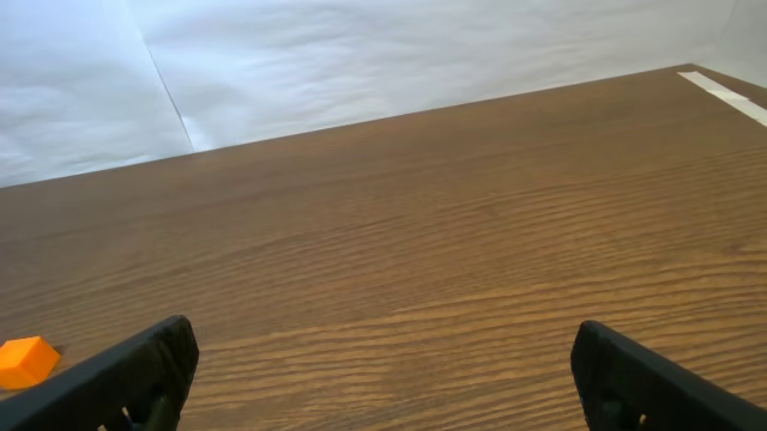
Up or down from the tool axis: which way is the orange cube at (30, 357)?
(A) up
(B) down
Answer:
(B)
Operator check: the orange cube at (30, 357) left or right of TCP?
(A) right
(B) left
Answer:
(B)
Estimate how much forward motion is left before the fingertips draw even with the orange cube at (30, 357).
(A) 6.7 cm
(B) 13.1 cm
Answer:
(B)
